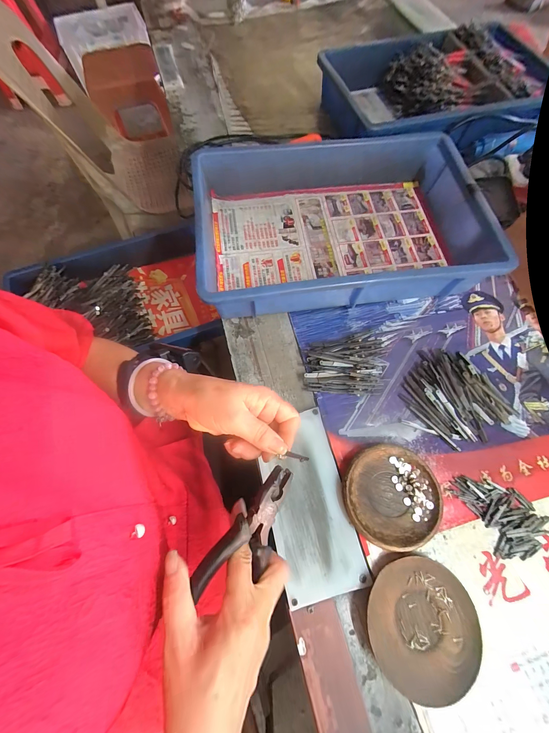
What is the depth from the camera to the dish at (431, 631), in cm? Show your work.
Opposite edges: (423, 555), (423, 707)
True size across the view ≈ 15.9 cm
Size in pixels = 707 - 555 = 152 px
Focal length ≈ 260 px
Depth = focal length * true size / size in pixels = 260 * 15.9 / 152 = 27.2 cm
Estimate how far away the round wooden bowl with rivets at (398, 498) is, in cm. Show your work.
Opposite edges: (392, 443), (392, 552)
True size across the view ≈ 13.0 cm
Size in pixels = 552 - 443 = 109 px
Depth = focal length * true size / size in pixels = 260 * 13.0 / 109 = 31.0 cm
